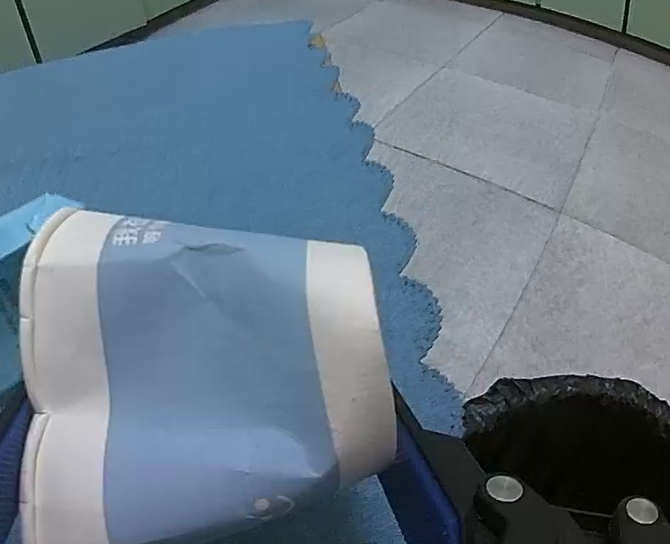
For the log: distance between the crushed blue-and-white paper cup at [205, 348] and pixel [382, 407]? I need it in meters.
0.034

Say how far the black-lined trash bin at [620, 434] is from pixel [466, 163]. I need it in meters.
0.825

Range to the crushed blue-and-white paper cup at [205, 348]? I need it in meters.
0.093

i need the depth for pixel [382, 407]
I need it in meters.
0.089

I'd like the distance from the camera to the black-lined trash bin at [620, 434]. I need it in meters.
0.404

